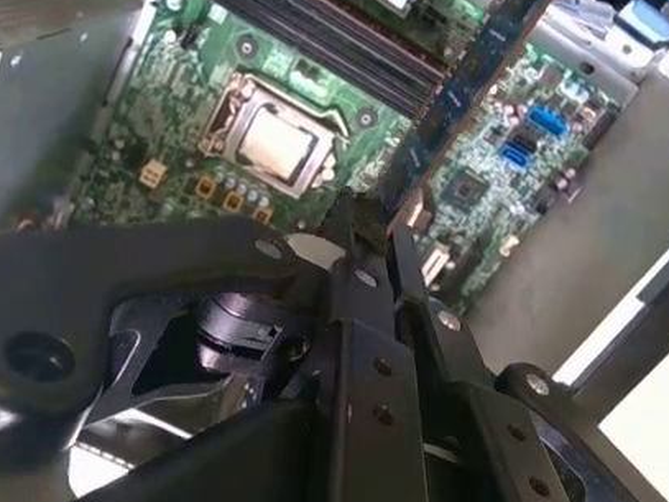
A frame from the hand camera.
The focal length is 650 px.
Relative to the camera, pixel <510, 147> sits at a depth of 0.362 m.
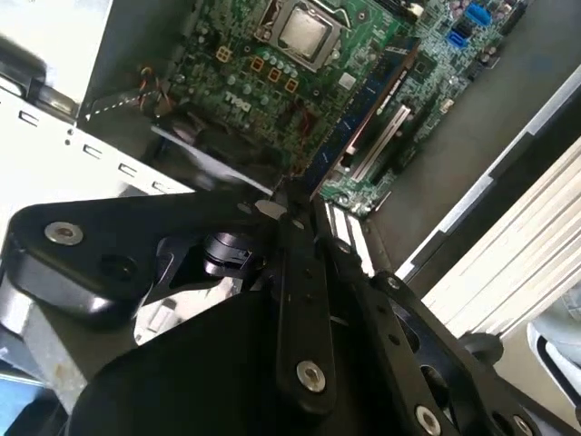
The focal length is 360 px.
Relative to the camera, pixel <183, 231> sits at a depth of 0.089 m.
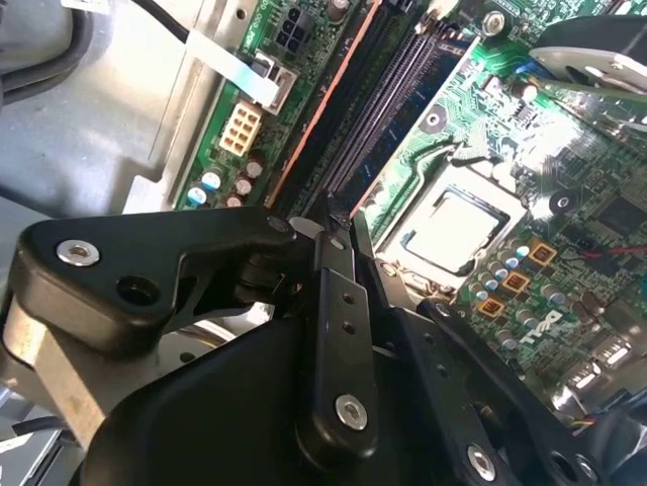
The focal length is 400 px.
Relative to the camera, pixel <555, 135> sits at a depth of 0.168 m.
